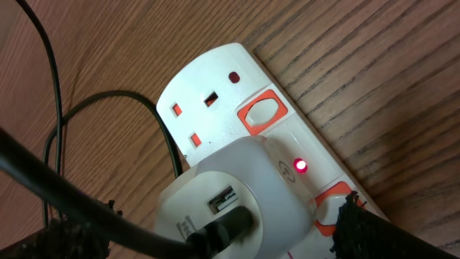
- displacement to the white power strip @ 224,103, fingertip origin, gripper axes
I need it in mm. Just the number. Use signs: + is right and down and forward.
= [-2, -31, +46]
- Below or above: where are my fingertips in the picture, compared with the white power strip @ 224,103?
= below
